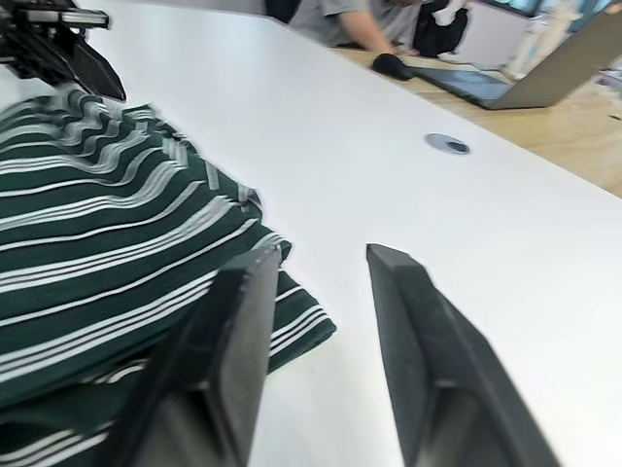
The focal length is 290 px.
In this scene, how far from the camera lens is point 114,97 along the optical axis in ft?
0.819

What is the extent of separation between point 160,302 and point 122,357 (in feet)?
0.094

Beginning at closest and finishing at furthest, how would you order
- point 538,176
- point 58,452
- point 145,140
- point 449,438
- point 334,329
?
point 449,438 → point 58,452 → point 334,329 → point 145,140 → point 538,176

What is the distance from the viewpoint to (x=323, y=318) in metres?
0.152

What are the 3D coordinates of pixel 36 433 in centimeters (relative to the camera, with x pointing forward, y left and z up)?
(10.6, 10.2, -6.8)

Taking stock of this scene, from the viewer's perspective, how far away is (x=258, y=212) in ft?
0.692

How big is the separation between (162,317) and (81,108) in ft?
0.686

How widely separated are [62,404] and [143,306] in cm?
4.7

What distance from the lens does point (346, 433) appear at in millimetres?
126

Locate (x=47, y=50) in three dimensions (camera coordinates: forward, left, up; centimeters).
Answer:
(22.8, 21.1, 15.6)

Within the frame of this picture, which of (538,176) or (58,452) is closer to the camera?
(58,452)

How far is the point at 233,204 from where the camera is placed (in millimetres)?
201

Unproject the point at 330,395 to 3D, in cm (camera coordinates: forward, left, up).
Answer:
(13.5, -0.8, -6.8)

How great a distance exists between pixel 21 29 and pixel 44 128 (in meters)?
0.084

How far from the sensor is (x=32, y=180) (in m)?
0.177

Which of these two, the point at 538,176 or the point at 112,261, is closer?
the point at 112,261

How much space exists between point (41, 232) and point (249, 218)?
10.9cm

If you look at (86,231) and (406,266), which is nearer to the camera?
(406,266)

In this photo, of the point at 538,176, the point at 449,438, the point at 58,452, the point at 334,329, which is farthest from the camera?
the point at 538,176

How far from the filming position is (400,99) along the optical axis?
1.595 ft

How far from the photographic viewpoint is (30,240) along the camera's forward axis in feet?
0.491

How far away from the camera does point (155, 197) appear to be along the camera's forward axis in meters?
0.195

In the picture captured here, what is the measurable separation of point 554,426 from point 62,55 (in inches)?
16.12
